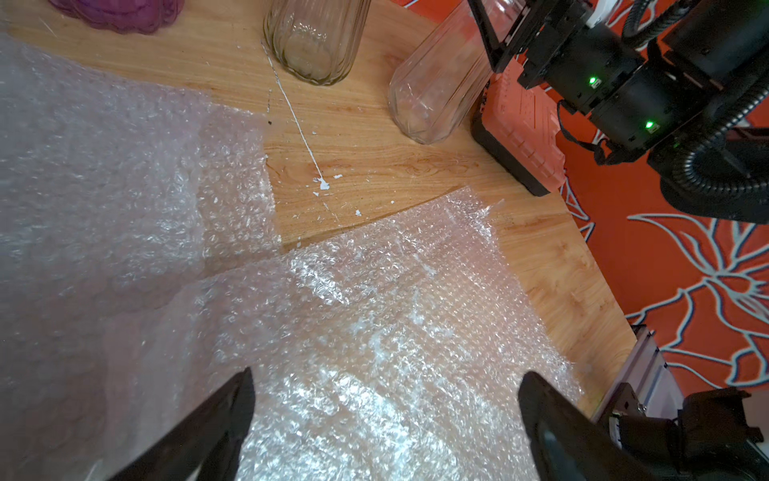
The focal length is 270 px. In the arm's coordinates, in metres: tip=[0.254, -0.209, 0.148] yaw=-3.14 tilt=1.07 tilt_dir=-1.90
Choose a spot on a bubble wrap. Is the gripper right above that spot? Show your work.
Bubble wrap: pixel (385, 331)
Where the gripper would land: (295, 389)
Offset right in the picture ≈ 0.073 m
Offset up in the picture ≈ 0.044 m
Picture right, in the arm's axes = (cos(yaw), sin(yaw)) = (cos(-3.14), sin(-3.14)) = (-1.000, -0.002)
Picture up, in the arm's axes = (-sin(yaw), cos(yaw)) = (0.002, -1.000)
Move = offset right × picture right + offset up × picture up = 0.073 × (-1.000, -0.002) + 0.044 × (0.002, -1.000) = (-0.073, -0.044) m
Target = tip + move = (0.254, -0.209) + (-0.073, -0.044) = (0.181, -0.253) m
Length of the move = √((-0.073)² + (-0.044)²) = 0.085 m
Lined up (within 0.02 m)? 0.085 ≥ 0.02, so no
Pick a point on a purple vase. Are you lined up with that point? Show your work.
Purple vase: pixel (156, 17)
Where the gripper would land: (295, 389)
Offset right in the picture ≈ -0.163 m
Offset up in the picture ≈ 0.251 m
Picture right, in the arm's axes = (cos(yaw), sin(yaw)) = (cos(-3.14), sin(-3.14)) = (-1.000, -0.002)
Picture up, in the arm's axes = (-sin(yaw), cos(yaw)) = (0.002, -1.000)
Move = offset right × picture right + offset up × picture up = -0.163 × (-1.000, -0.002) + 0.251 × (0.002, -1.000) = (0.164, -0.251) m
Target = tip + move = (0.254, -0.209) + (0.164, -0.251) = (0.418, -0.460) m
Length of the move = √(0.164² + (-0.251)²) = 0.300 m
Lined up (within 0.02 m)? 0.300 ≥ 0.02, so no
